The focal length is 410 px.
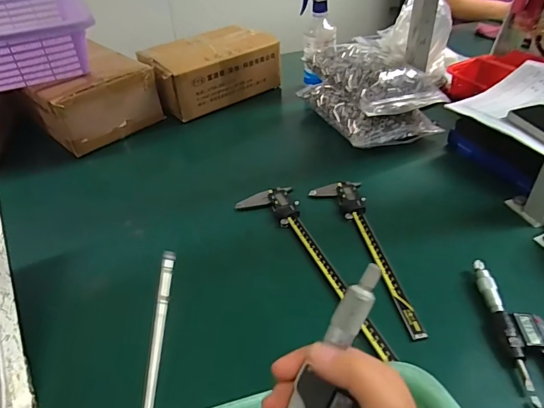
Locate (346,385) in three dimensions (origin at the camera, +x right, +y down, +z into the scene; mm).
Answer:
(39, 96, 215)

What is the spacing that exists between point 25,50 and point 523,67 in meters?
0.861

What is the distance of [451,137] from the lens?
2.351 feet

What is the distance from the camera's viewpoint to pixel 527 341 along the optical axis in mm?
403

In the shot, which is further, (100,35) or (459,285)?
(100,35)

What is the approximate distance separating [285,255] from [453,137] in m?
0.389

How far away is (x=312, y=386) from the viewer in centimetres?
24.1

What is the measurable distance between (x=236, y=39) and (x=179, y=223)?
0.495 metres

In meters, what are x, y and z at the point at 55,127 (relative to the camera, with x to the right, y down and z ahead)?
(-0.390, -0.139, 0.737)

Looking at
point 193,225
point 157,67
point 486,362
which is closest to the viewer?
point 486,362

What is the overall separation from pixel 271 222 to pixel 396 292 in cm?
20.3

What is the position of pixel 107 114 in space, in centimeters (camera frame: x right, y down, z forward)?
(-31.2, -17.0, 77.5)

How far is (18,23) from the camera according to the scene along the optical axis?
2.915ft

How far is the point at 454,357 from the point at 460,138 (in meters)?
0.411

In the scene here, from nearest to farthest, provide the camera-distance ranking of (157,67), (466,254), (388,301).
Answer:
(388,301) → (466,254) → (157,67)

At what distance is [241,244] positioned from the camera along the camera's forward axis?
22.33 inches

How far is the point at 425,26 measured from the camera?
27.59 inches

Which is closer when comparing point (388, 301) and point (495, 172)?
point (388, 301)

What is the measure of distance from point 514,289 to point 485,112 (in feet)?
0.976

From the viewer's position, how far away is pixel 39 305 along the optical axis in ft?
1.556

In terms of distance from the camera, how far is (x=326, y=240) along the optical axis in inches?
22.28

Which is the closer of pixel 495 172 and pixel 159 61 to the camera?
pixel 495 172

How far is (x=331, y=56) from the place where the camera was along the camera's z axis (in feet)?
2.492
